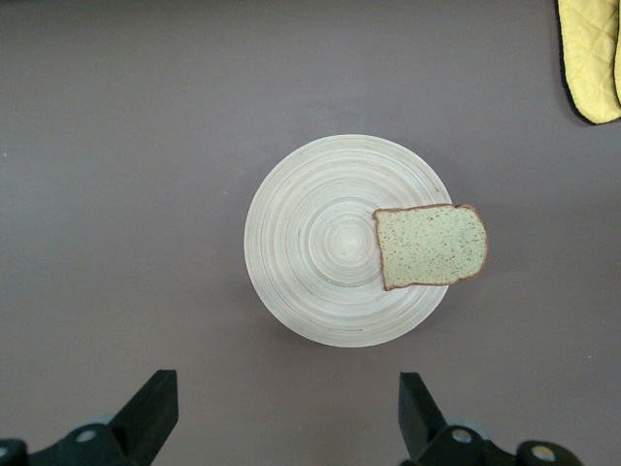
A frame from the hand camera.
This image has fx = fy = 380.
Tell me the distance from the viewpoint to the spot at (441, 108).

about 52.9 cm

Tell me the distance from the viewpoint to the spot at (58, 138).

about 55.0 cm

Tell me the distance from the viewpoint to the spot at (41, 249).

about 57.1 cm

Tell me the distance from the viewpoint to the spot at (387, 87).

about 52.8 cm

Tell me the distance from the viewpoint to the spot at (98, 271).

about 57.1 cm

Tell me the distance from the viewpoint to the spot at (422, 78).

about 52.4 cm

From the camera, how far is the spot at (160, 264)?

about 56.8 cm

